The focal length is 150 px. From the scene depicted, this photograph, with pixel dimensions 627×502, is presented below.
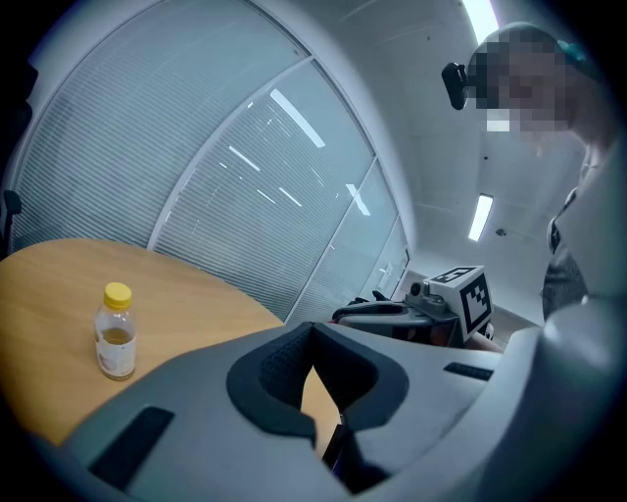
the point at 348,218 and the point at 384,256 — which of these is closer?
the point at 348,218

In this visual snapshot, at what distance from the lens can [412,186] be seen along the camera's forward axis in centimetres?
233.3

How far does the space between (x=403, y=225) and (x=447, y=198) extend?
1384 mm

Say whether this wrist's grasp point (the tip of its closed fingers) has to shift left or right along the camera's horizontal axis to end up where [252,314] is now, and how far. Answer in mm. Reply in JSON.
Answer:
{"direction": "left", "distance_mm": 293}

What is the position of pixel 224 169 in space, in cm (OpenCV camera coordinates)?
(-48.3, -44.5, 67.3)

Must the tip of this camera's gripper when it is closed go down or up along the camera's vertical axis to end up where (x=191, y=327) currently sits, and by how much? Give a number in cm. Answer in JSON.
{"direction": "down", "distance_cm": 17.1}

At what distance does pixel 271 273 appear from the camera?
1.068 metres

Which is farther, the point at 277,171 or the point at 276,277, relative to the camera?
the point at 276,277

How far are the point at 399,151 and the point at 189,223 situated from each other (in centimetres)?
255.1

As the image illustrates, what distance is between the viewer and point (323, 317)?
168.3 centimetres

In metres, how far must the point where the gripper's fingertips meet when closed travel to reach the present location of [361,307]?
0.097

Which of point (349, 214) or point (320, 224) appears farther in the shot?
point (349, 214)

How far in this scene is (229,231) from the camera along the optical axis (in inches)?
31.39

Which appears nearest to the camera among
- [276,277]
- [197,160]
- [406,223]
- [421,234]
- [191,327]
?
[191,327]

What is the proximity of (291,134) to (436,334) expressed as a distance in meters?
1.151

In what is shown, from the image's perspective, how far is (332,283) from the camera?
1588 millimetres

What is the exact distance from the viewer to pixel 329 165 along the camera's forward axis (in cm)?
109.6

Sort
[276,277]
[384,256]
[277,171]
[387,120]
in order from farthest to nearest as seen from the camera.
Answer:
[384,256] > [387,120] > [276,277] > [277,171]

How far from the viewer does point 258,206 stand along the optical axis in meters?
0.861

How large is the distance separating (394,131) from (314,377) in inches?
102.86

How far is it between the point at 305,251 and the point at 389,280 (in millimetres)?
2485

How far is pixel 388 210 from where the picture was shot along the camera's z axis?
1.946 metres

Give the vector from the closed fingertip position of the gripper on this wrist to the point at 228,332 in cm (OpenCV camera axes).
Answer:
(-29.2, 22.0, 30.8)

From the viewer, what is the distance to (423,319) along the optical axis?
13.1cm

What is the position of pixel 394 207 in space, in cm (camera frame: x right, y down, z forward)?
(122.8, -66.8, 205.3)

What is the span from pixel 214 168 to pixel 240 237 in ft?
1.389

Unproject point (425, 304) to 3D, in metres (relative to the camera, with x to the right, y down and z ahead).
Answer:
(0.136, 0.065, 0.149)
